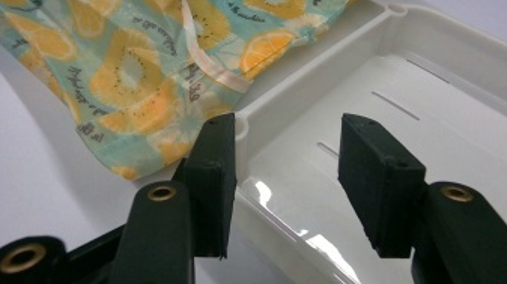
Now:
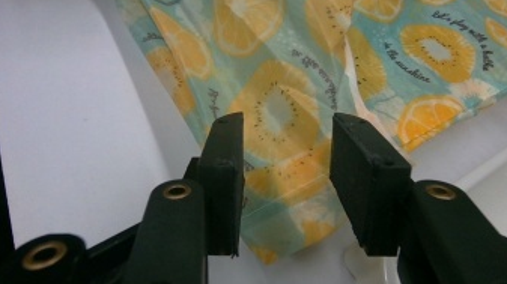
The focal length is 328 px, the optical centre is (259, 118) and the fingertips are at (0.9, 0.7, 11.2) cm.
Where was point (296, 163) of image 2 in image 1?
[147, 103]
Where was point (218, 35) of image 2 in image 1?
[78, 25]
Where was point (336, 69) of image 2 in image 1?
[170, 24]
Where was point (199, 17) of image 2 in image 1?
[59, 15]
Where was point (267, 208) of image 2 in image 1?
[125, 139]
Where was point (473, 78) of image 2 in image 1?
[306, 13]
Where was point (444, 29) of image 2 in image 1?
out of view
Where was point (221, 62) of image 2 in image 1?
[83, 46]
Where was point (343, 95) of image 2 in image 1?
[180, 43]
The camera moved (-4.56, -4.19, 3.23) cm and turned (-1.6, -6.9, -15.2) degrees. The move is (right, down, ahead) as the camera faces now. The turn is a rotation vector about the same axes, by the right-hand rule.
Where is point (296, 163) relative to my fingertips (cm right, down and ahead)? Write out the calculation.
Match in image 1: (147, 103)
Lens distortion: small
Without the rotation = (147, 103) rotated by (1.6, 6.9, 15.2) degrees = (198, 72)
Parallax in x = 198 − 296 = -98 px
Pixels from centre = 198 − 259 = -61 px
Depth = (focal length × move right − pixels from centre × move ahead) / parallax = (328 × (-4.56) − (-61) × 3.23) / (-98) = (-1495.68 − (-197.03)) / (-98) = -1298.65 / (-98) = 13.3 cm
Right of the camera = (x − centre x) × depth / focal length = (296 − 259) × 13.3 / 328 = 1.5 cm
Down from the camera = (y − centre y) × depth / focal length = (163 − 118) × 13.3 / 328 = 1.8 cm
Offset = (right, down, depth) − fingertips = (1.5, 1.8, 13.3) − (0.9, 0.7, 11.2) = (0.6, 1.1, 2.1) cm
Between the fingers? no
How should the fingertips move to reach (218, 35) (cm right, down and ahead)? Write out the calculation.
Match in image 1: (78, 25)
Lens distortion: small
Without the rotation = (78, 25) rotated by (1.6, 6.9, 15.2) degrees = (154, -17)
Parallax in x = 154 − 218 = -64 px
Pixels from centre = 154 − 259 = -105 px
Depth = (focal length × move right − pixels from centre × move ahead) / parallax = (328 × (-4.56) − (-105) × 3.23) / (-64) = (-1495.68 − (-339.15)) / (-64) = -1156.53 / (-64) = 18.1 cm
Right of the camera = (x − centre x) × depth / focal length = (218 − 259) × 18.1 / 328 = -2.3 cm
Down from the camera = (y − centre y) × depth / focal length = (35 − 118) × 18.1 / 328 = -4.6 cm
Offset = (right, down, depth) − fingertips = (-2.3, -4.6, 18.1) − (0.9, 0.7, 11.2) = (-3.2, -5.3, 6.9) cm
Between the fingers? no
